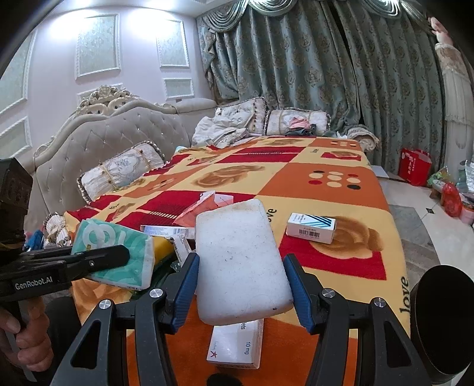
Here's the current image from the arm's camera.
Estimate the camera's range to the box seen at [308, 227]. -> 25.2 centimeters.
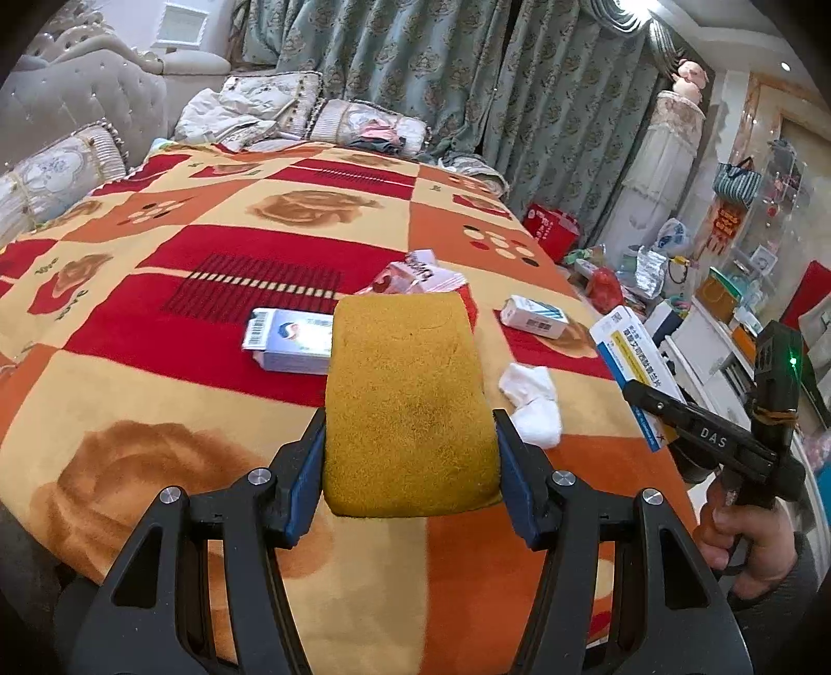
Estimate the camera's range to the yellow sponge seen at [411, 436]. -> 10.4 centimeters.
